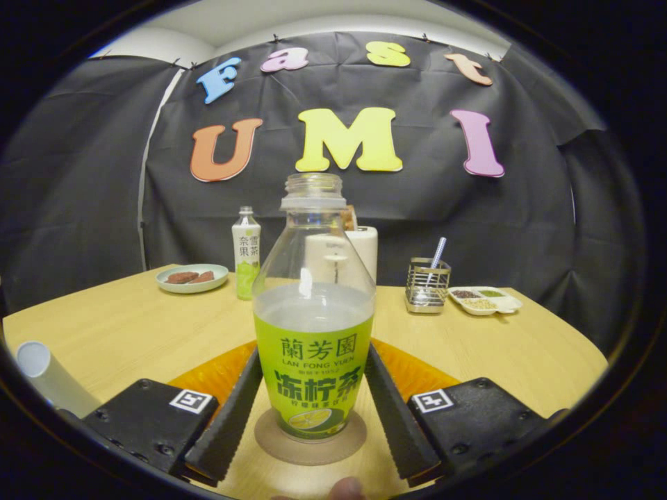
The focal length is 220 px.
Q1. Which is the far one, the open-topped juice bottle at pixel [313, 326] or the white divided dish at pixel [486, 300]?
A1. The white divided dish is the more distant one.

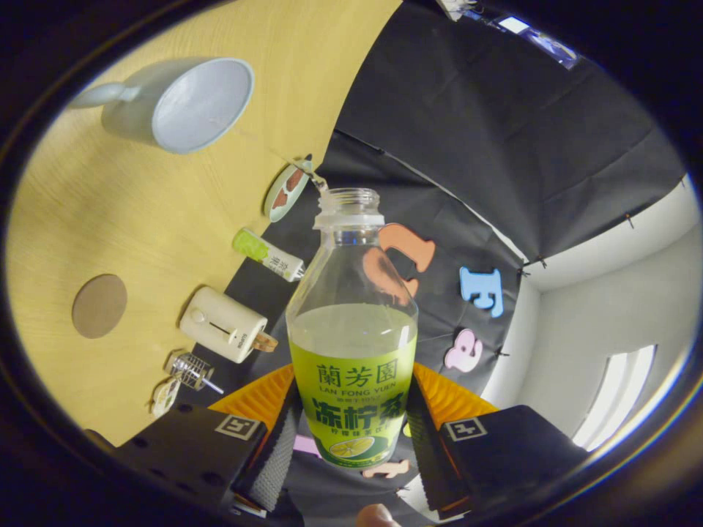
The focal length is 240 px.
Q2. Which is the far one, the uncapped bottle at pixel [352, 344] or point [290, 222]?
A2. Point [290, 222] is the more distant one.

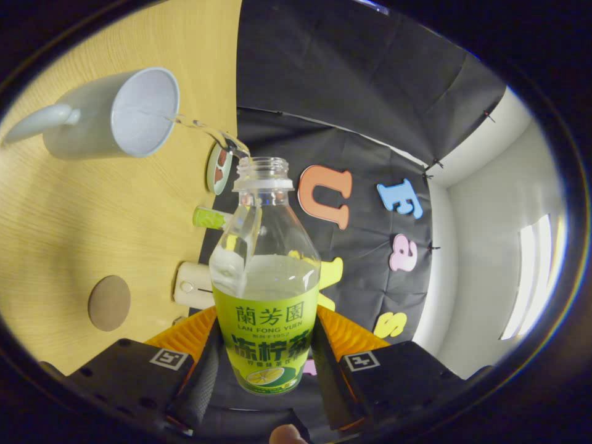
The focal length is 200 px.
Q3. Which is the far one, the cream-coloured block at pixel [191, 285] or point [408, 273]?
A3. Point [408, 273] is the more distant one.

